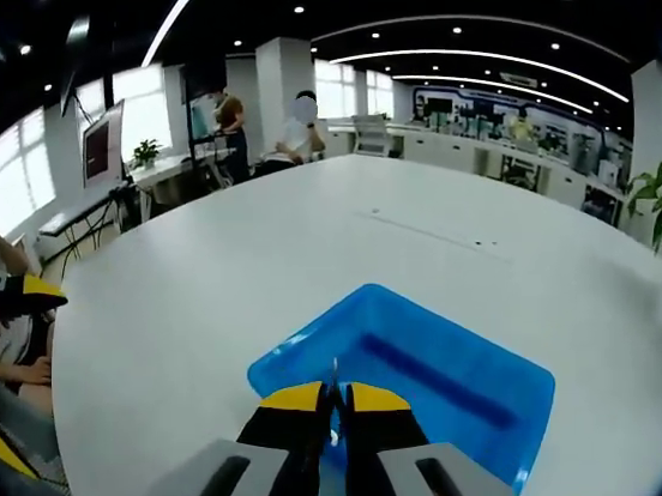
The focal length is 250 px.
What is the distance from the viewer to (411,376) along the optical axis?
0.176 meters

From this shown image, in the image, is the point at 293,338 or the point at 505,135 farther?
the point at 505,135

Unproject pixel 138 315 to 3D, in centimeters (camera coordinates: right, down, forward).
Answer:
(-24.9, 8.4, 25.0)

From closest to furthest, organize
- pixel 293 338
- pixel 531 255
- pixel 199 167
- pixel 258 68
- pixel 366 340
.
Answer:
pixel 293 338 < pixel 366 340 < pixel 531 255 < pixel 199 167 < pixel 258 68

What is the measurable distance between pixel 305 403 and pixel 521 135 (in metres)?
4.908

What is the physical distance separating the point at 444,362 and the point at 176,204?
269.7cm

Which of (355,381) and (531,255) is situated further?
(531,255)

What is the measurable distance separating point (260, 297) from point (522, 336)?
0.296 metres

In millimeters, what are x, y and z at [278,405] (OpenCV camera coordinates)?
(-19, 57, 77)

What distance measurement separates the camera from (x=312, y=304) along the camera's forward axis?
26.7 cm

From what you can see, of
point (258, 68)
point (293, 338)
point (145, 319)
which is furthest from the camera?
point (258, 68)

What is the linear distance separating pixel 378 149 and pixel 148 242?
2583 mm

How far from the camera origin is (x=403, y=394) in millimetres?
164

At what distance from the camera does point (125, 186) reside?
0.493 meters

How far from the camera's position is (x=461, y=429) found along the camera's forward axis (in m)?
0.130

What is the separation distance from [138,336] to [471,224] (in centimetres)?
55.2

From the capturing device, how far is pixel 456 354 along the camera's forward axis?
6.22 inches

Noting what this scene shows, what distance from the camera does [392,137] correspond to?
255.1cm

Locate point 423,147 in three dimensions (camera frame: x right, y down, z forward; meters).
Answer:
(0.911, -0.997, 2.250)

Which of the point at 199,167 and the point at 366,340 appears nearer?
the point at 366,340

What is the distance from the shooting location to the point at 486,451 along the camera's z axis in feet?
0.357

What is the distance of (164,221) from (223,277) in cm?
36.1

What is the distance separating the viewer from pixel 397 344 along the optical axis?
197 millimetres
